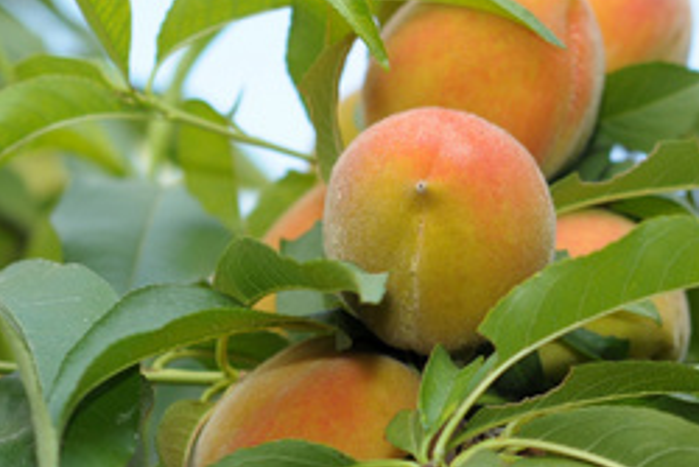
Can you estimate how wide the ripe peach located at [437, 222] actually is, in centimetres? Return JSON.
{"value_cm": 6.0}
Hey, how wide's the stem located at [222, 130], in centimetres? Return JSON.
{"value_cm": 0.3}
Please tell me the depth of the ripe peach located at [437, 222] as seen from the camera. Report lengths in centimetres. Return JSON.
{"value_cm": 48.4}
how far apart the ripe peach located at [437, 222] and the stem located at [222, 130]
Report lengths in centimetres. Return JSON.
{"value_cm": 11.7}
